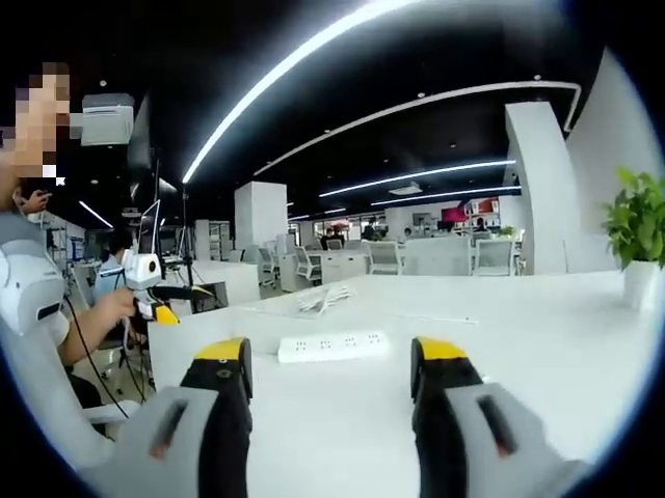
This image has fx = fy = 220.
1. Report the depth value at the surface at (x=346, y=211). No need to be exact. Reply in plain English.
Looking through the camera, the surface at (x=346, y=211) is about 5.0 meters away.
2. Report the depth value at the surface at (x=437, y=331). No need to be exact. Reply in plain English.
Looking through the camera, the surface at (x=437, y=331) is about 0.4 meters away.
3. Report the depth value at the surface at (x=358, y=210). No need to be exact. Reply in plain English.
Looking through the camera, the surface at (x=358, y=210) is about 5.0 meters away.
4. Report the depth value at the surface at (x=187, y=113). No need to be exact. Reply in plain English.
Looking through the camera, the surface at (x=187, y=113) is about 2.1 meters away.
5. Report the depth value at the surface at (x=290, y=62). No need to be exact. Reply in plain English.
Looking through the camera, the surface at (x=290, y=62) is about 1.4 meters away.
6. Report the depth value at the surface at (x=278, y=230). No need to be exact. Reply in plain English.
Looking through the camera, the surface at (x=278, y=230) is about 5.2 meters away.
